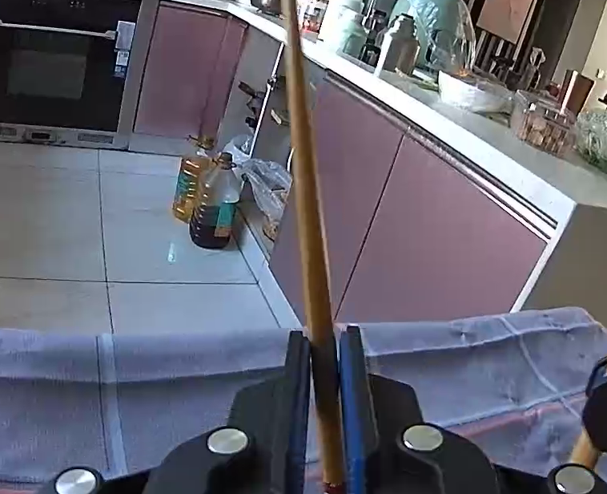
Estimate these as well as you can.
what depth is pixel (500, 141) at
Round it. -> 0.8 m
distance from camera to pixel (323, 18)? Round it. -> 1.6 m
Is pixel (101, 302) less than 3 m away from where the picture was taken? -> Yep
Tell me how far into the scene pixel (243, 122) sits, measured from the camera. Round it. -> 1.8 m
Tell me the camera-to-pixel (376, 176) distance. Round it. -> 1.0 m
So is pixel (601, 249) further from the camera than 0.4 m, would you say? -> Yep
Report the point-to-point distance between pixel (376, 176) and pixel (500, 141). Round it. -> 0.3 m
